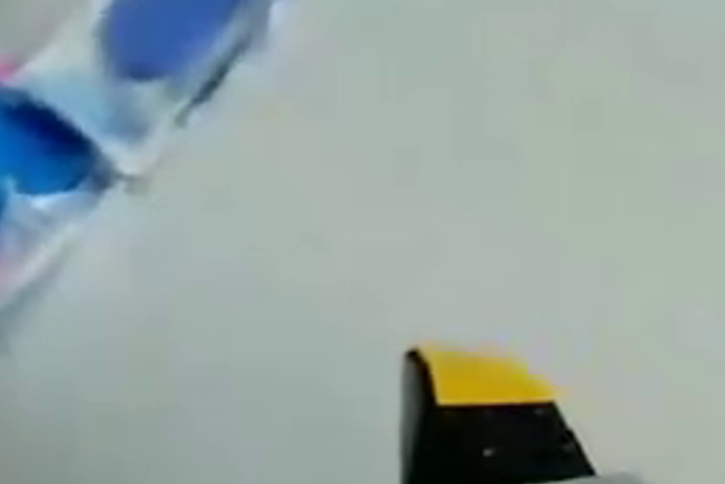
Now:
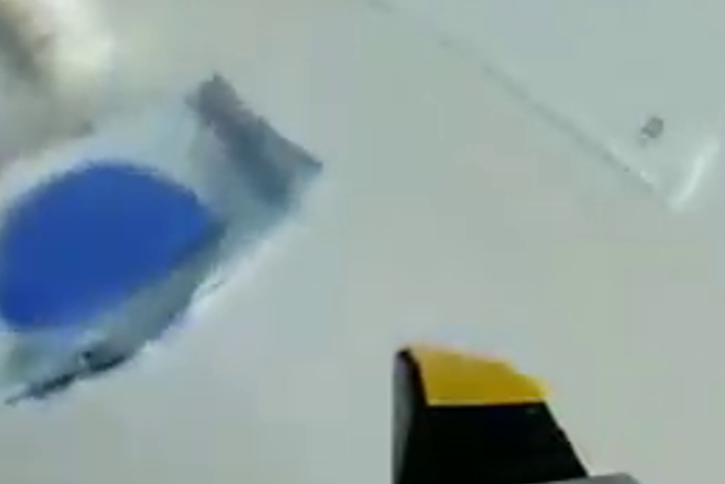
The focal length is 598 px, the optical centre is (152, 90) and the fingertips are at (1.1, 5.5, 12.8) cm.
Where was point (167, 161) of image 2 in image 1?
out of view
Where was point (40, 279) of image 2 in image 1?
[157, 32]
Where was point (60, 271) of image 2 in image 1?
[171, 18]
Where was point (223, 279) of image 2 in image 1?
out of view
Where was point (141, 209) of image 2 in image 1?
out of view
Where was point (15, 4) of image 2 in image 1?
out of view
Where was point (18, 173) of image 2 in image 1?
out of view
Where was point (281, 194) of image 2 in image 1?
out of view
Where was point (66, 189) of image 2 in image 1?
out of view
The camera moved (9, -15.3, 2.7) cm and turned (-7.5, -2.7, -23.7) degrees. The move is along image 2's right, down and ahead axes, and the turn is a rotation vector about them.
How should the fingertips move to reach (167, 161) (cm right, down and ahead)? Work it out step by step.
In image 1: out of view, so can't triangulate
Depth ~ 30.8 cm
Right of the camera = (x - centre x) * depth / focal length = (167 - 152) * 30.8 / 598 = 0.8 cm
Down from the camera = (y - centre y) * depth / focal length = (161 - 90) * 30.8 / 598 = 3.7 cm
Offset = (right, down, depth) - fingertips = (0.8, 3.7, 30.8) - (1.1, 5.5, 12.8) = (-0.3, -1.8, 18.0) cm
Would closing now pinch that exact spot? no
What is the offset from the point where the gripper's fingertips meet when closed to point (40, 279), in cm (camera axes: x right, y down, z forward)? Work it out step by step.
In image 1: (157, 32)
Lens distortion: small
Corrected for the turn = (157, 32) rotated by (7.5, 2.7, 23.7) degrees = (225, -34)
Shift in y = -34 - 279 = -313 px
Pixels from centre = -34 - 90 = -124 px
Depth = (focal length * move down - pixels from centre * move ahead) / shift = (598 * (-15.3) - (-124) * 2.7) / (-313) = (-9149.4 - (-334.8)) / (-313) = -8814.6 / (-313) = 28.2 cm
Right of the camera ~ -5.5 cm
Down from the camera ~ 9.4 cm
Offset = (right, down, depth) - fingertips = (-5.5, 9.4, 28.2) - (1.1, 5.5, 12.8) = (-6.6, 3.9, 15.4) cm
Would closing now pinch that exact spot? no
